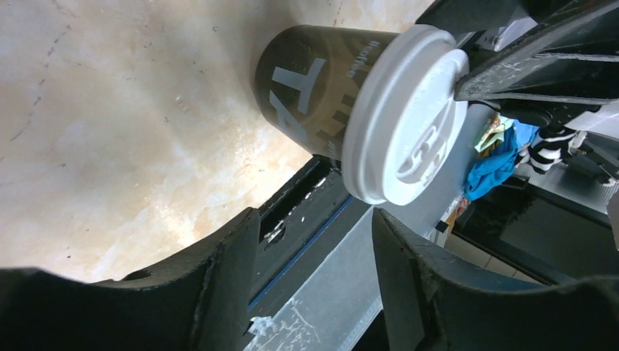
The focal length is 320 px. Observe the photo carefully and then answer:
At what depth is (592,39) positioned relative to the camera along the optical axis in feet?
0.456

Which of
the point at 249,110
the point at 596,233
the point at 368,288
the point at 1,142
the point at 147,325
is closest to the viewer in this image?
the point at 147,325

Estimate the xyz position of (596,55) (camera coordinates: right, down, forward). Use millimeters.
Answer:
(127, -54, 140)

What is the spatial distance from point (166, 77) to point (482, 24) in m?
0.179

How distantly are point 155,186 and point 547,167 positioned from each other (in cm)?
100.2

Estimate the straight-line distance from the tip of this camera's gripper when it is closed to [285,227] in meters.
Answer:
0.146

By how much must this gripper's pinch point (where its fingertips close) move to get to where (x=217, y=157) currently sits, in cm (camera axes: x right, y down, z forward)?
(-6.1, -3.1, 4.8)

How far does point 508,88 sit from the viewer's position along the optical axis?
15.6 cm

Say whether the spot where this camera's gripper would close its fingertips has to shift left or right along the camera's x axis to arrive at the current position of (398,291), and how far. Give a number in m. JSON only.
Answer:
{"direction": "right", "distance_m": 0.027}

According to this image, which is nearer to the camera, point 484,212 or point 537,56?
point 537,56

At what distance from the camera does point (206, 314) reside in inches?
3.03

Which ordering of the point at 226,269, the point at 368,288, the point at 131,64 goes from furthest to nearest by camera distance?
the point at 368,288, the point at 131,64, the point at 226,269

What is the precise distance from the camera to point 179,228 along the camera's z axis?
0.200m

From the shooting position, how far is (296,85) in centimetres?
15.7

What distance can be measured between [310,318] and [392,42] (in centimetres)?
39.3

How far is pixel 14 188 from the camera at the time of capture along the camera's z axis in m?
0.127

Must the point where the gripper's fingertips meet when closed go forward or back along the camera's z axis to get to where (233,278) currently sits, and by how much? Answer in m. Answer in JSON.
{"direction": "back", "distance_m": 0.048}

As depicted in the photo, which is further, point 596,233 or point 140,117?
point 596,233

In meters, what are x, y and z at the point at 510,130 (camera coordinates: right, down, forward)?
(0.458, -0.105, 0.731)

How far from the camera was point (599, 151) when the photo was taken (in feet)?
3.624

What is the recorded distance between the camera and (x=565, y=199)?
4015 millimetres

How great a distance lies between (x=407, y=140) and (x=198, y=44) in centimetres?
11.2

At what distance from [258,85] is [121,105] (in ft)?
0.241

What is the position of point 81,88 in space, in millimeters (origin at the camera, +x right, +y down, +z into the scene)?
(-96, -36, 128)

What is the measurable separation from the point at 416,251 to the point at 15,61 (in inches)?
5.92

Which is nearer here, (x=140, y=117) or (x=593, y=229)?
(x=140, y=117)

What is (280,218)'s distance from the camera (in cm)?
28.1
